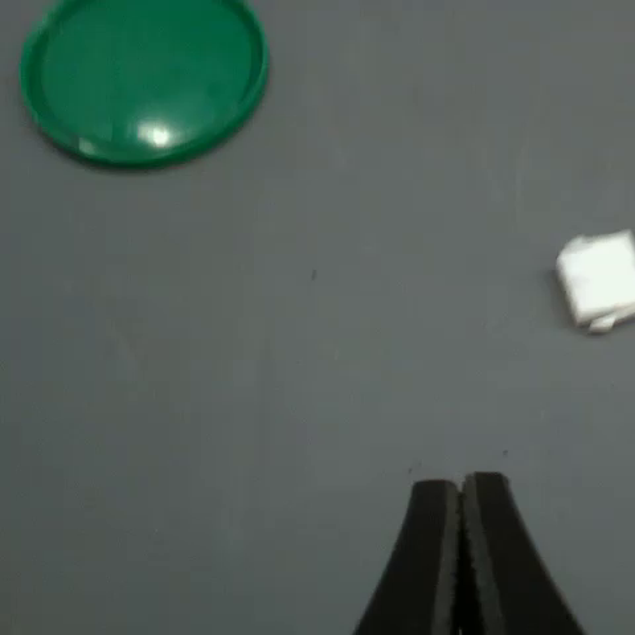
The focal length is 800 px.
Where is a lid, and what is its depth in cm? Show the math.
Location: (146, 78)
Edges: (20, 84), (266, 84)
Size in the image = 266 − 20 = 246 px
Actual size ≈ 8.6 cm
Distance from the camera = focal length × actual size ÷ size in the image = 800 × 8.6 ÷ 246 = 28.0 cm
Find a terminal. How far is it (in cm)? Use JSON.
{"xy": [605, 281], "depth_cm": 25.5}
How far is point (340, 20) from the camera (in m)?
0.306
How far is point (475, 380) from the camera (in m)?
0.254
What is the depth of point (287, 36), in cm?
30.4
